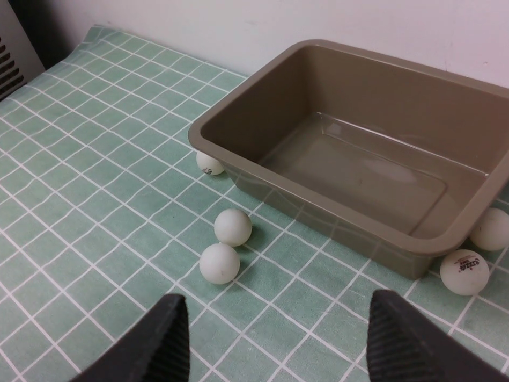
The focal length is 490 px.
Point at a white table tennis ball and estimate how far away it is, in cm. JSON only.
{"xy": [463, 270], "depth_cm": 41.7}
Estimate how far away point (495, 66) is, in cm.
48.4
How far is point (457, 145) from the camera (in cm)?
54.2
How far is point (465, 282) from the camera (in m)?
0.418
